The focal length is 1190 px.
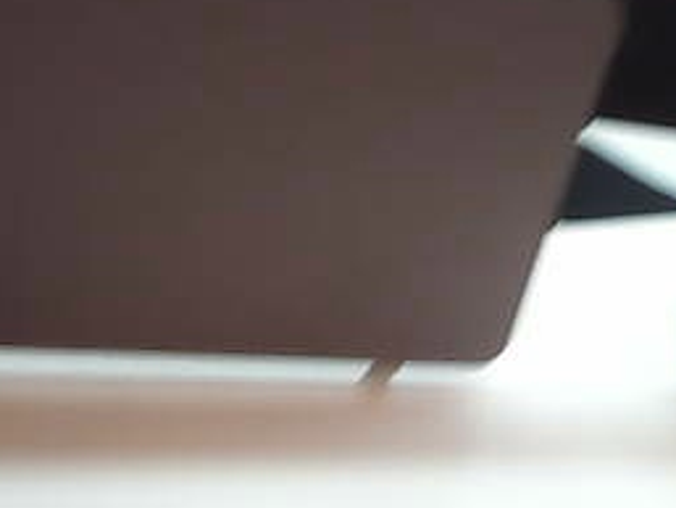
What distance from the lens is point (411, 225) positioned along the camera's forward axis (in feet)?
2.779

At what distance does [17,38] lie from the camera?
0.699 metres

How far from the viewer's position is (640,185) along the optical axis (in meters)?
1.529

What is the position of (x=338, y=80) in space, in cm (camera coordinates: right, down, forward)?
(0.1, -10.9, 76.8)

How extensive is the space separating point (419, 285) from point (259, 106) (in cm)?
19.6

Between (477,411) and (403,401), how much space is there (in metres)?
0.061

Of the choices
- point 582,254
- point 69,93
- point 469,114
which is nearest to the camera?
point 69,93

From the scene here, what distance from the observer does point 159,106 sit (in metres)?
0.745

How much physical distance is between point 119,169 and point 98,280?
0.274 ft

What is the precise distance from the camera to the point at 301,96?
76.7cm

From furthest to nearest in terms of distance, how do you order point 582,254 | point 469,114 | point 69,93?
point 582,254, point 469,114, point 69,93

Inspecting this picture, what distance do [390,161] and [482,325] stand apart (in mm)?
176

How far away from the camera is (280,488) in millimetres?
787

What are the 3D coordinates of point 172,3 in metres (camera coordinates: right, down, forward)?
(-0.094, -0.142, 0.713)

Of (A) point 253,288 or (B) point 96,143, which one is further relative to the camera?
(A) point 253,288

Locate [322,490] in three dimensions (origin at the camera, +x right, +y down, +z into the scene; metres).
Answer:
(-0.011, 0.159, 0.794)

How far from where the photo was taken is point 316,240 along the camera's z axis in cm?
83.2

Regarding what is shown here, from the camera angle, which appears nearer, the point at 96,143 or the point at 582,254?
the point at 96,143

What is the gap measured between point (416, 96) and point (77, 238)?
0.236 metres

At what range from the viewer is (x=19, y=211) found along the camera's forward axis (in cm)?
75.8

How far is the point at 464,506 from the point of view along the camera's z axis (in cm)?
81.2

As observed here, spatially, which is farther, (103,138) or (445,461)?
(445,461)

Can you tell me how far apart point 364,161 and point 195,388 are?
8.33 inches
